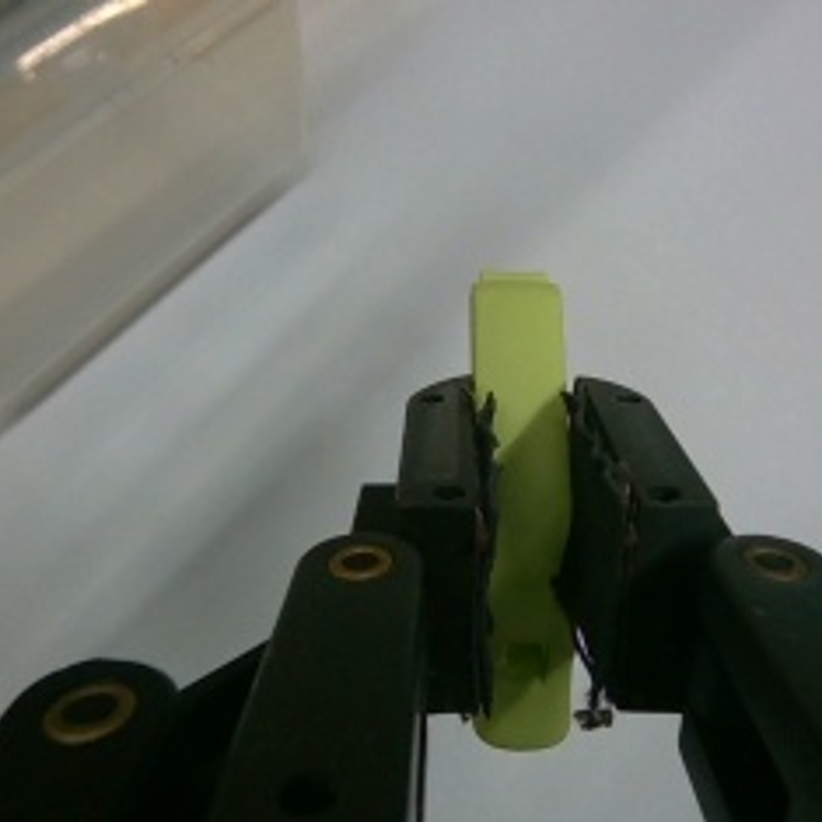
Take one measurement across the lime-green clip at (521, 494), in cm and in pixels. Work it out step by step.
Physical span: about 5.9 cm
Opposite edges: (519, 274), (524, 749)
Apparent span = sqrt((524 - 519)^2 + (749 - 274)^2) = 475 px
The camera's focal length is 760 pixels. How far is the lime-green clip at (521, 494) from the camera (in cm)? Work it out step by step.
Distance from the camera = focal length * physical span / apparent span = 760 * 5.9 / 475 = 9.4 cm
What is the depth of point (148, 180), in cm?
15.9
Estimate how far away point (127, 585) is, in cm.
18.4
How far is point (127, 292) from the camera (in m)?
0.181
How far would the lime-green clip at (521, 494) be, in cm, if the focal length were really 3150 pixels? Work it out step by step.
Distance from the camera = focal length * physical span / apparent span = 3150 * 5.9 / 475 = 39.1 cm
